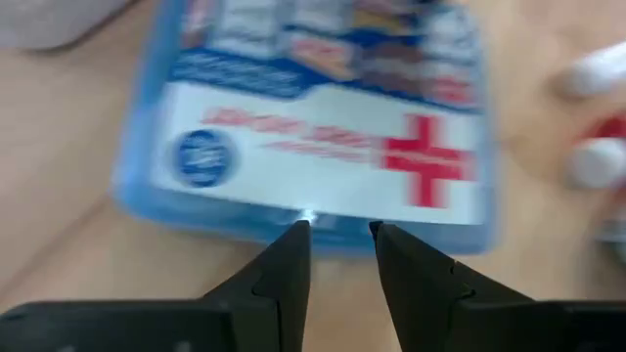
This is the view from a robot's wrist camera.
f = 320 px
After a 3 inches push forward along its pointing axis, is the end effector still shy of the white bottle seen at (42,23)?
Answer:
no
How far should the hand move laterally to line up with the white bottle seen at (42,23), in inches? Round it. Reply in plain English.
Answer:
The lateral shift required before the jaws line up with the white bottle seen at (42,23) is 5 inches to the left.
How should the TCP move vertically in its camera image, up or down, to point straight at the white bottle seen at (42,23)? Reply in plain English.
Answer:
As shown by the wrist cam, the gripper reaches the white bottle seen at (42,23) in aim by moving up.
